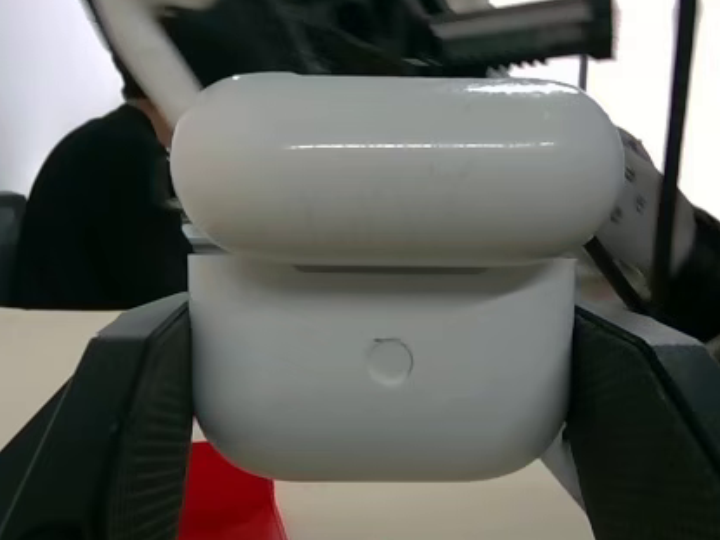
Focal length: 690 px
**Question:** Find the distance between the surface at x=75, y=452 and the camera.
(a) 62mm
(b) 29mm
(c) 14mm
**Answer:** (a) 62mm

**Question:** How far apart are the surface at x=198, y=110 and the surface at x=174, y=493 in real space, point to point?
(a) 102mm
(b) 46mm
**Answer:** (b) 46mm

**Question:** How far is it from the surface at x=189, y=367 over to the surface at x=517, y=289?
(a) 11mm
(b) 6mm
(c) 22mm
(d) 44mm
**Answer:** (d) 44mm

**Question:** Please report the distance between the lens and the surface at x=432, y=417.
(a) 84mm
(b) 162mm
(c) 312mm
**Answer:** (a) 84mm

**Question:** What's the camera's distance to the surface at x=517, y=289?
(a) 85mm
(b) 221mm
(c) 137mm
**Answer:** (a) 85mm

